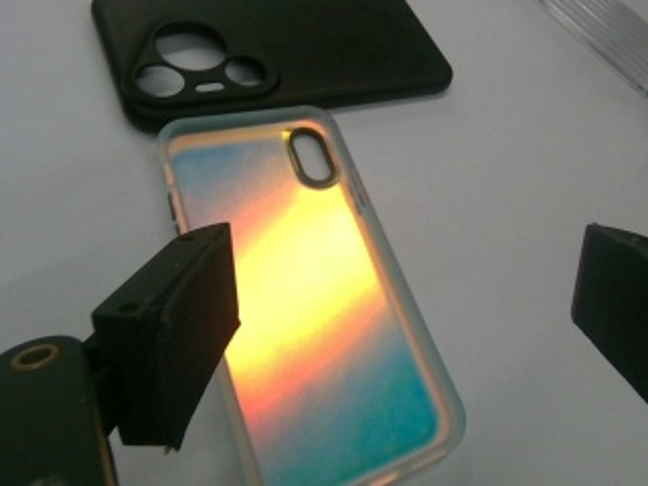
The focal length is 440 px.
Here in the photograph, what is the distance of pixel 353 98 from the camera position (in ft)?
0.685

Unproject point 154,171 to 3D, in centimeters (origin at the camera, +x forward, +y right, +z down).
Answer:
(17.4, -6.5, -2.8)

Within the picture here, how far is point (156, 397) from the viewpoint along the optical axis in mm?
70

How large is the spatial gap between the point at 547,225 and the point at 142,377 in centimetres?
19.8

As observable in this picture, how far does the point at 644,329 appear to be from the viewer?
3.12 inches

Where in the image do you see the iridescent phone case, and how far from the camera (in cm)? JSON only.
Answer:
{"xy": [310, 304], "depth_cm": 16.3}

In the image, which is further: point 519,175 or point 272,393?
point 519,175

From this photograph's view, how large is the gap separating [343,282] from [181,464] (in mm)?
80

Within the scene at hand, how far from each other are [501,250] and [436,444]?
9.1cm

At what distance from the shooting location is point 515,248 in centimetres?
19.7

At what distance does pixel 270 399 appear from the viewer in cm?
14.5

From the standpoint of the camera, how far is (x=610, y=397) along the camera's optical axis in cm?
17.2

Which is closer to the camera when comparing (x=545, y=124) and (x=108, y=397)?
(x=108, y=397)

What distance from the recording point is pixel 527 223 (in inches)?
8.08

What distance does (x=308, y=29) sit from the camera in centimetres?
22.0

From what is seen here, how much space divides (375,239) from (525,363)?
7.9 centimetres

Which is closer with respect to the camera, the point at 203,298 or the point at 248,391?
the point at 203,298

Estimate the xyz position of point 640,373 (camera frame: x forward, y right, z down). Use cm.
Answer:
(8.1, 6.2, 2.6)
